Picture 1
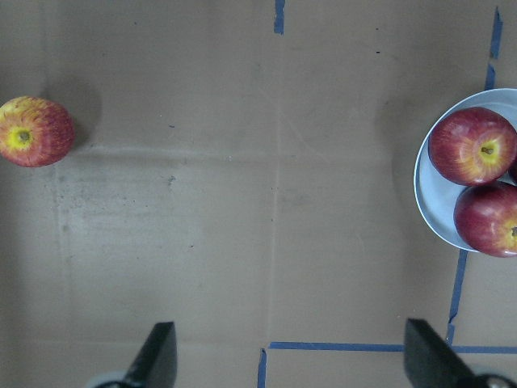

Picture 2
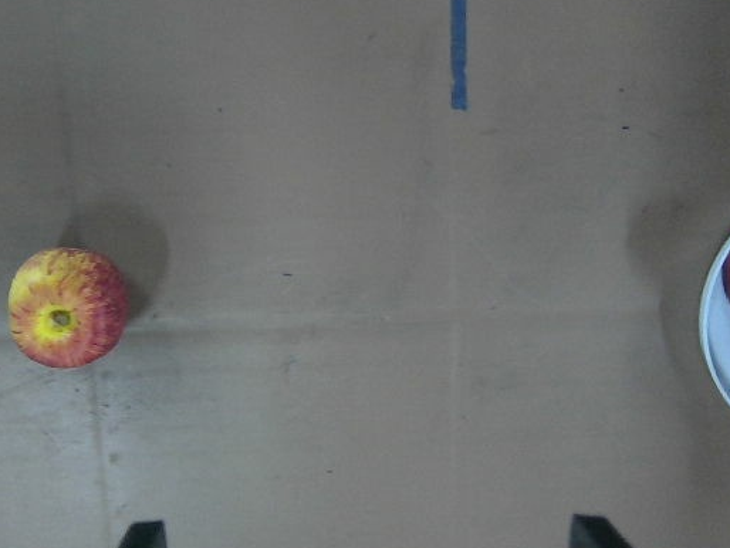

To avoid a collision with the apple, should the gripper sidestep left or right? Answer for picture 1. right
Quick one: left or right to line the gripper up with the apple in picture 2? left
